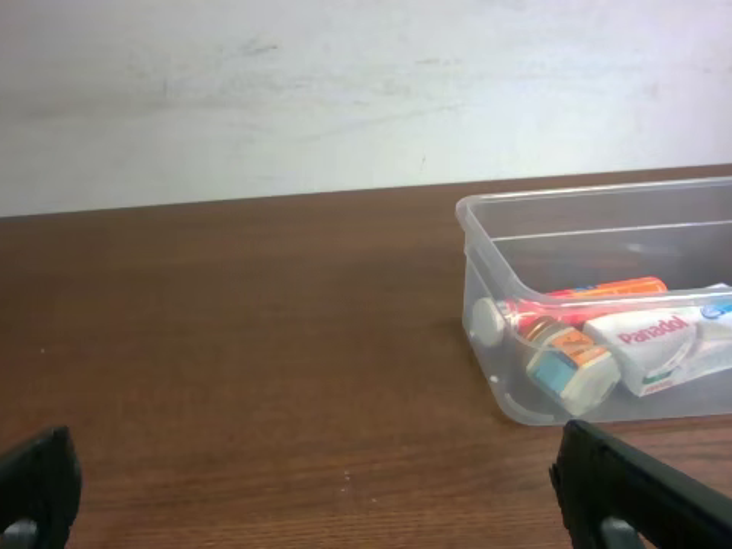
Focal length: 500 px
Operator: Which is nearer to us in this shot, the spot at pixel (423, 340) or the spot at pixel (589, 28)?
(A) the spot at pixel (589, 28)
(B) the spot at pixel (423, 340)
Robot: B
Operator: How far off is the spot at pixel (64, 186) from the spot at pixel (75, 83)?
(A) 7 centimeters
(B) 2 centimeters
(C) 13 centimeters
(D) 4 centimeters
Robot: C
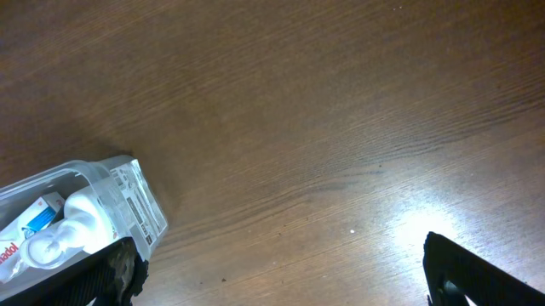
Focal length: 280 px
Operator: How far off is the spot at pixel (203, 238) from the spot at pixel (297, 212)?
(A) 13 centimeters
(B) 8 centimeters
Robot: A
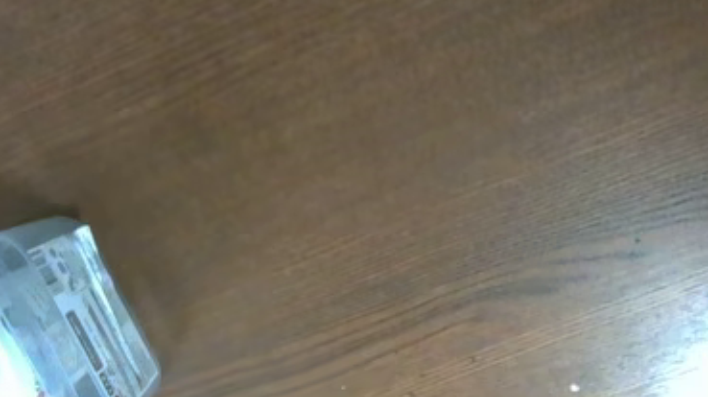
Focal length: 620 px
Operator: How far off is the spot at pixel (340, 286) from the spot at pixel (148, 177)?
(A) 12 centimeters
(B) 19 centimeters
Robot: A
